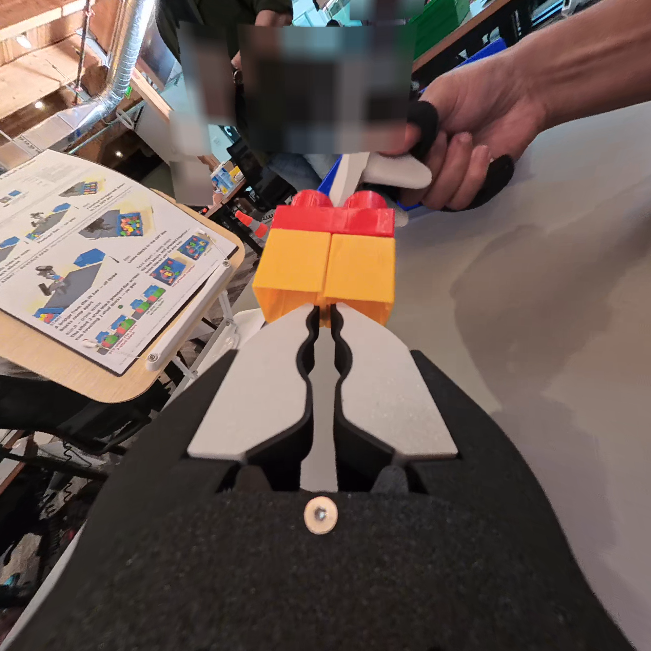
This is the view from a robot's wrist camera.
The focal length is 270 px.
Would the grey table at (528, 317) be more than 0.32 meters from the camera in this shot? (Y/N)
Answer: N
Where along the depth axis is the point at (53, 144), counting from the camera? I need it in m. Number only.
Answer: 3.994
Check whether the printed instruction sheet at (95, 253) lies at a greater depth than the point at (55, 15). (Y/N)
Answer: N
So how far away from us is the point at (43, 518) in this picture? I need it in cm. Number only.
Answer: 188.1
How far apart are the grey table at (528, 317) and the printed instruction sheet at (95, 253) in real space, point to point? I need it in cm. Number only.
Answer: 57.5
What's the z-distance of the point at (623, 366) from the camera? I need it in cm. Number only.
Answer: 17.8
